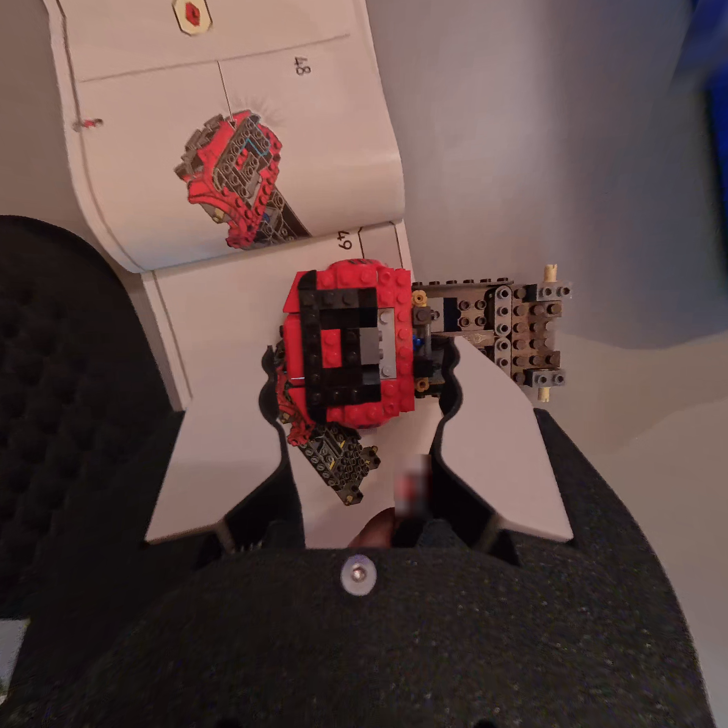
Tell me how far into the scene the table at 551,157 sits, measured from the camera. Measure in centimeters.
Depth: 15cm.
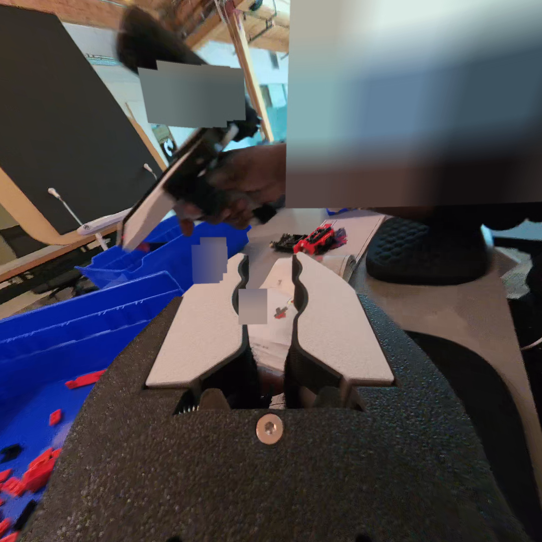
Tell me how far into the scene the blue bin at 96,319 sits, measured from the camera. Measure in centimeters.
Depth: 27cm.
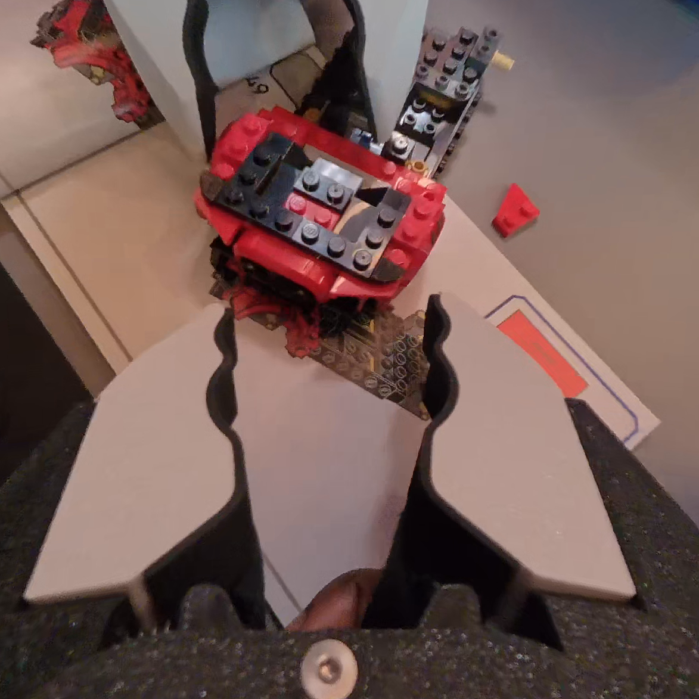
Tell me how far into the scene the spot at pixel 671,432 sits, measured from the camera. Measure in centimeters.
Depth: 16cm.
